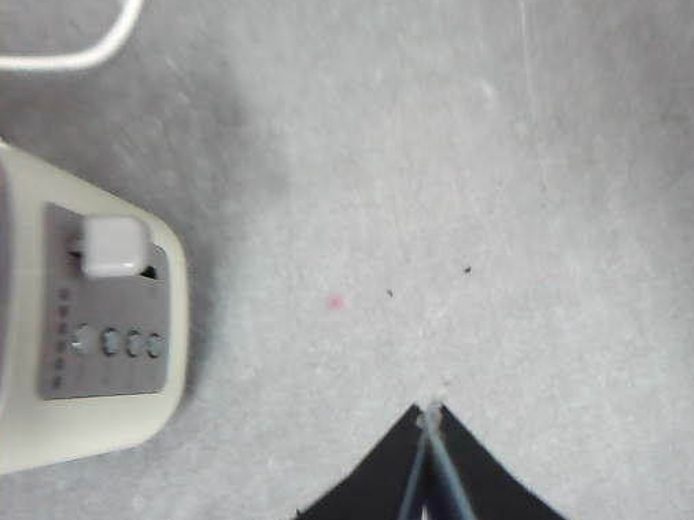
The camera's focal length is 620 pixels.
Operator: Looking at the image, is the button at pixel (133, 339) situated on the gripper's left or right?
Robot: left
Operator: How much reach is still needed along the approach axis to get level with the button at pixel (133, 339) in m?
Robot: 0.176 metres
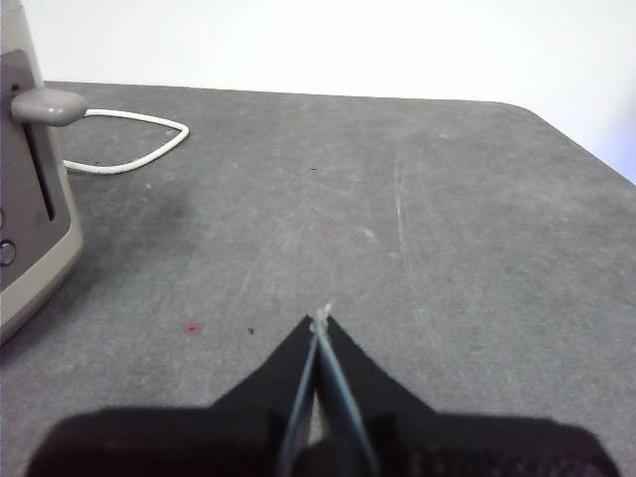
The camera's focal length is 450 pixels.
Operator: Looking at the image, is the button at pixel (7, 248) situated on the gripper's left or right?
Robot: left
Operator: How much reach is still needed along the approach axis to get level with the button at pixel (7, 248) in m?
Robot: 0.102 metres
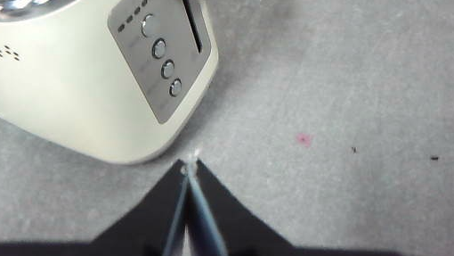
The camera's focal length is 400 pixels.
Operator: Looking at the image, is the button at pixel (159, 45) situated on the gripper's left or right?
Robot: left
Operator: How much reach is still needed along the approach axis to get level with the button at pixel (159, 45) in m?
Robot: 0.141 metres
